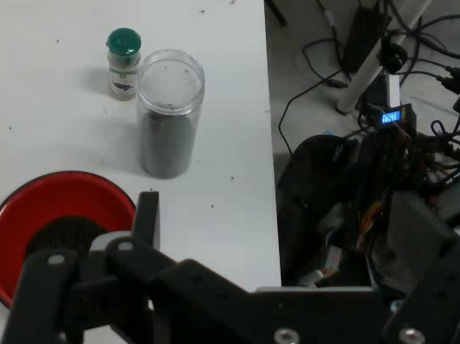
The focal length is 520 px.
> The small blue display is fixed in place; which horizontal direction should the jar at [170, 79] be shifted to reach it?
Right
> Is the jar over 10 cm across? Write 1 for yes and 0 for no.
0
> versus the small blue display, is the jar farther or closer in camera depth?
Closer
